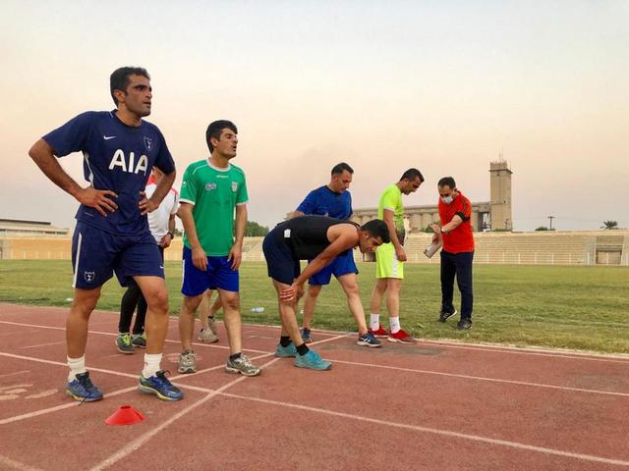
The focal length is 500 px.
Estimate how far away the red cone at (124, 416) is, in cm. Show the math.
Edges: (105, 420), (143, 418)
True size ≈ 24.2 cm
Size in the image = √((143 − 105)² + (420 − 418)²) = 38 px
Depth = focal length × true size ÷ size in the image = 500 × 24.2 ÷ 38 = 318.4 cm
